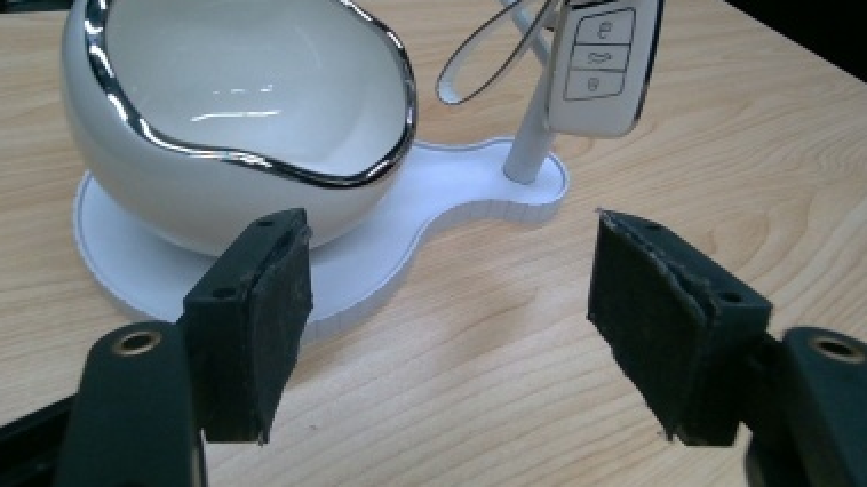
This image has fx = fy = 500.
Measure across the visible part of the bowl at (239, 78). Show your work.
Real span: about 13.0 cm
Edge pixels: (65, 99), (415, 99)
Span in pixels = 415 - 65 = 350 px
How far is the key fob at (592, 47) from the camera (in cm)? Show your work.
Real span: about 3.9 cm
Edge pixels: (554, 41), (654, 58)
Span in pixels = sqrt((654 - 554)^2 + (58 - 41)^2) = 101 px
Depth = focal length * real span / span in pixels = 500 * 3.9 / 101 = 19.3 cm
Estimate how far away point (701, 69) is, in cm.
44.1
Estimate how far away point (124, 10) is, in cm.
17.4
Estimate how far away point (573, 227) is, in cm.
28.6
